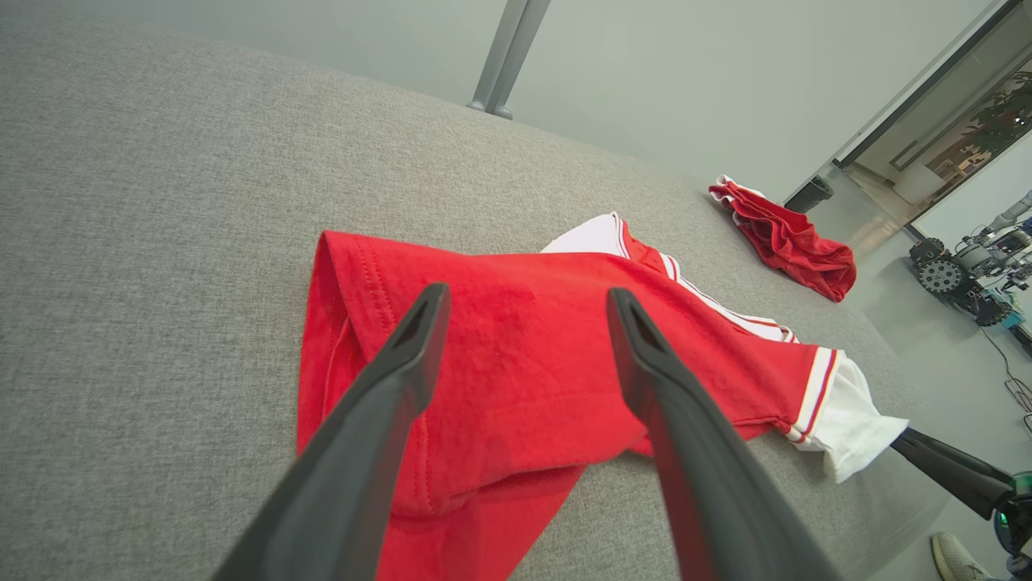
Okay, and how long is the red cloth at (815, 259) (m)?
0.163 meters, roughly.
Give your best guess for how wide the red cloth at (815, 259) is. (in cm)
I'd put it at 6.2 centimeters.
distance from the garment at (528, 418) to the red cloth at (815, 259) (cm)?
I get 44.4 centimeters.
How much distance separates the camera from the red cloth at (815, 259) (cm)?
Approximately 43.5 centimeters.
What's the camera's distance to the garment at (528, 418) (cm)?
15.2 centimeters or so.
